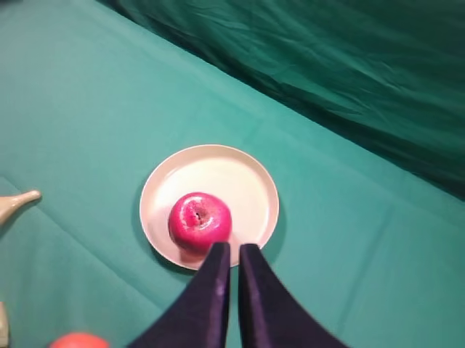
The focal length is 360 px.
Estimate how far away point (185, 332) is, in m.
0.070
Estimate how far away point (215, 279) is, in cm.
9.1
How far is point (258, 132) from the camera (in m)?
0.568
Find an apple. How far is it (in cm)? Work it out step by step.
Position in the image: (199, 220)
Edges: (172, 240), (226, 204)
Size in the image = sqrt((226 - 172)^2 + (240 - 204)^2) = 65 px
Real size: about 7.5 cm
Depth = focal length * real size / size in the image = 360 * 7.5 / 65 = 41.5 cm
